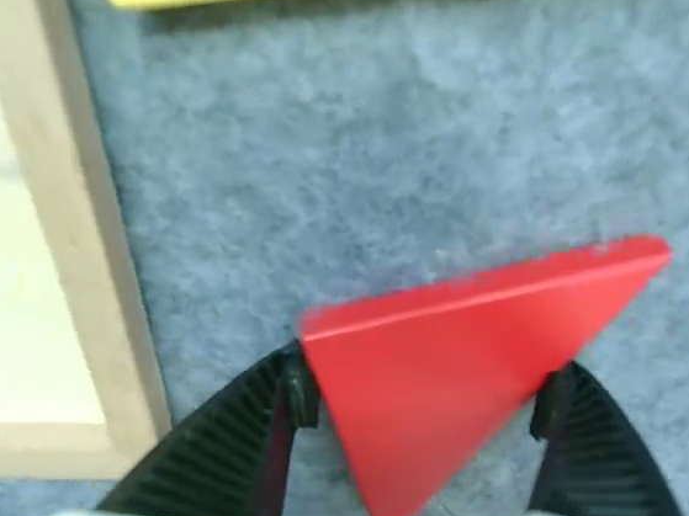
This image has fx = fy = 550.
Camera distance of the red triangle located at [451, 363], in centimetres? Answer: Roughly 10.4 centimetres from the viewpoint.
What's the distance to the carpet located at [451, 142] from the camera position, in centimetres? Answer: Looks like 9.1 centimetres.
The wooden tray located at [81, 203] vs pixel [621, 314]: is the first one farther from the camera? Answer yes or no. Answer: no
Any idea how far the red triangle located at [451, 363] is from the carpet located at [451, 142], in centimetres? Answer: About 4.1 centimetres, straight-line.
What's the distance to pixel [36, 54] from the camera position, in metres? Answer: Around 0.076 metres.
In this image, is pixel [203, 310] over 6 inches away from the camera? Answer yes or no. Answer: no
